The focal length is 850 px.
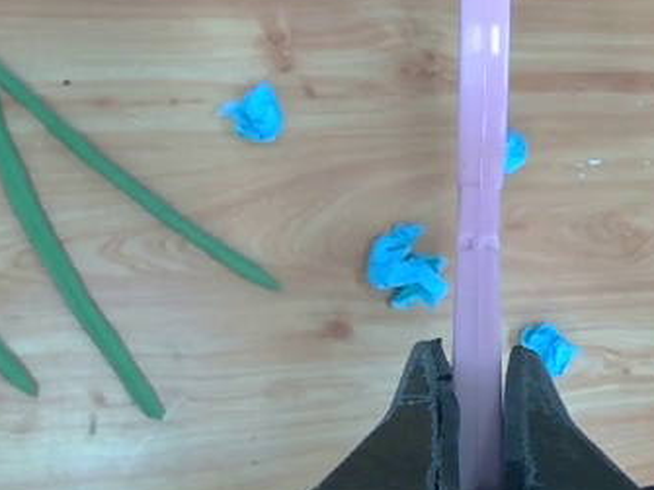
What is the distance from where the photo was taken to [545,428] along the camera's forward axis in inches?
3.87

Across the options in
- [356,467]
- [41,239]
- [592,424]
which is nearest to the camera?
[356,467]

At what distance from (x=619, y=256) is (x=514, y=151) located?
0.328 ft

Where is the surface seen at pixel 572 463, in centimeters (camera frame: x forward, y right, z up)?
(8.8, 2.7, -2.4)

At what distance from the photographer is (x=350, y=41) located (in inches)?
20.45

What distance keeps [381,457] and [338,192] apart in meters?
0.419

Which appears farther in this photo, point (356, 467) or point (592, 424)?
point (592, 424)

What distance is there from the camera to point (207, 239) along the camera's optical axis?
0.486 meters

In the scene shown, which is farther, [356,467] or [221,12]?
[221,12]

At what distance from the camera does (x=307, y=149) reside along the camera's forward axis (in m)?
0.508

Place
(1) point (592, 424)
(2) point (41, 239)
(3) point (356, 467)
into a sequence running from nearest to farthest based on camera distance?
(3) point (356, 467), (2) point (41, 239), (1) point (592, 424)

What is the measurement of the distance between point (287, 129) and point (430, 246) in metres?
0.108

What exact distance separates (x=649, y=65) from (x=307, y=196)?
0.816ft

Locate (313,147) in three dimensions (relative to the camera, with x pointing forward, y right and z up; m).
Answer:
(0.509, -0.006, 0.057)

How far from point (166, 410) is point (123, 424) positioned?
0.074ft

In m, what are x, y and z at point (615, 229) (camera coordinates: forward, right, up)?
(0.527, 0.187, 0.010)

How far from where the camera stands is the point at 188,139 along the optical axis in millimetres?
500

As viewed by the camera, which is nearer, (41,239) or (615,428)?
(41,239)

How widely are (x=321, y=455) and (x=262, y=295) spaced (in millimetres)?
97

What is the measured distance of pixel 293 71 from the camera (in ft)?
1.684

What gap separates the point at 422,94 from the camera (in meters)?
0.521

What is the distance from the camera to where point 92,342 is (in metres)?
0.480

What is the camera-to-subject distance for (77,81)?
49.7 cm
